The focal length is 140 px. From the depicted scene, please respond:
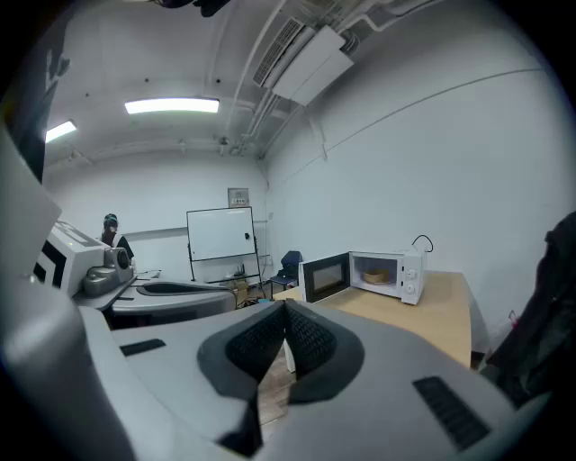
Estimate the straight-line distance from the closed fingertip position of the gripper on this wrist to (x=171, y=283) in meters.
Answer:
0.12

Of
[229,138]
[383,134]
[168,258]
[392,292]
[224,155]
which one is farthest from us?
[224,155]

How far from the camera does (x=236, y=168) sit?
101.03 inches

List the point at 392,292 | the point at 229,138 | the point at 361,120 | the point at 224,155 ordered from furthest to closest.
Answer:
the point at 224,155
the point at 229,138
the point at 361,120
the point at 392,292

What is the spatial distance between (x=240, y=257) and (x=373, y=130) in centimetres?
269.1

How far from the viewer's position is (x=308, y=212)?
186.3 centimetres

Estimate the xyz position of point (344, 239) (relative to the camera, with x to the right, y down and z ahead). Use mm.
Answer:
(618, 88, 1426)

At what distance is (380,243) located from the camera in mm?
1097

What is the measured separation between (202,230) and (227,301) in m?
2.34

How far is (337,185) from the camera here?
4.685 feet

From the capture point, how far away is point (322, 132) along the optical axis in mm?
1474

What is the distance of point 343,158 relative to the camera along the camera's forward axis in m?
1.31

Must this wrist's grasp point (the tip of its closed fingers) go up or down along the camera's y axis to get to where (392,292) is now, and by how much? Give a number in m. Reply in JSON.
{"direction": "down", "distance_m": 0.265}

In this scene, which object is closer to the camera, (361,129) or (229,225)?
(361,129)

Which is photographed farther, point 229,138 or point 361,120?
point 229,138

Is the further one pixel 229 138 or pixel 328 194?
pixel 229 138

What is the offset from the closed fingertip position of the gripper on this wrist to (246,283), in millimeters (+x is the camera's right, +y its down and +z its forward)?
(-795, 934, 2366)

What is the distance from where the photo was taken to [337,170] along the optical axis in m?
1.39

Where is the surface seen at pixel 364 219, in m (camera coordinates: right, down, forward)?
(0.736, -0.123, 1.214)

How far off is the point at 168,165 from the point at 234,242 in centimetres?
198.8

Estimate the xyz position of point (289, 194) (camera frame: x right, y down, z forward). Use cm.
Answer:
(2.5, -60.9, 219.1)

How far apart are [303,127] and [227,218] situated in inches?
74.02

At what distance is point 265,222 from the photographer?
2808 mm

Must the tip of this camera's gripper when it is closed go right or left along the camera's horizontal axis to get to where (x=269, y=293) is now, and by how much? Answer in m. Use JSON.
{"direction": "left", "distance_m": 0.322}

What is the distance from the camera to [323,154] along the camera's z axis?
1.50 metres

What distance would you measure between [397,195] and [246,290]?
102.58 inches

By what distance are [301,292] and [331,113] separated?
1.92 metres
